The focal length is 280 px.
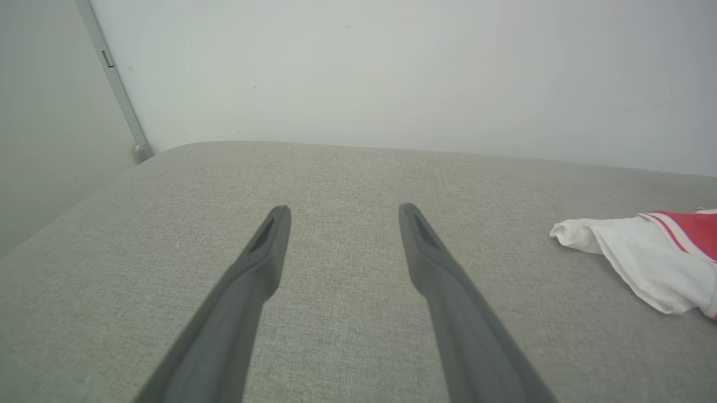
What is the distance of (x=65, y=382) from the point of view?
156 millimetres

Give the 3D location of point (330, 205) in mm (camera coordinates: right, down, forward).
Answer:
(-27, 13, 293)

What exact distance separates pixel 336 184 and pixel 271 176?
0.09 metres

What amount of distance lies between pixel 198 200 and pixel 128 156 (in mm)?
554

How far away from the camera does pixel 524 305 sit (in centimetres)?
19.6

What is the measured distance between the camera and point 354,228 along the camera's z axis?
262 millimetres

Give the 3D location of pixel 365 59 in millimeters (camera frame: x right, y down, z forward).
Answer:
(20, -264, 538)

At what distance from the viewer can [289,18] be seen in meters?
0.52

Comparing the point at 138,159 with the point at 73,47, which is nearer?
the point at 73,47

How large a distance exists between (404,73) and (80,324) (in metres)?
0.57

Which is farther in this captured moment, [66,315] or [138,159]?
[138,159]

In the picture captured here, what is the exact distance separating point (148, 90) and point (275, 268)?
30.46 inches

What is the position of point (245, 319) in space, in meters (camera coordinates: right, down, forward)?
(-0.028, 0.032, 0.069)

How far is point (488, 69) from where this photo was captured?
0.52 metres

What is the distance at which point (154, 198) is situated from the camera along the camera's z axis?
313 millimetres

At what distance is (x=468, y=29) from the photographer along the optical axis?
1.594 feet

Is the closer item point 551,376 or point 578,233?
point 551,376

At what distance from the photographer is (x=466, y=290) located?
67 mm

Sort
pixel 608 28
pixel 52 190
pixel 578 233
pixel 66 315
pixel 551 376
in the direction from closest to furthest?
pixel 551 376, pixel 66 315, pixel 578 233, pixel 608 28, pixel 52 190

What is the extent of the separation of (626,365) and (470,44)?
514mm

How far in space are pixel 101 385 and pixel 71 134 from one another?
0.63 metres

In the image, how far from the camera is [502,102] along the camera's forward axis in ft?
1.78

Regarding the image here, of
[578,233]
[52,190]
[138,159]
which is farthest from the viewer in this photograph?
[138,159]
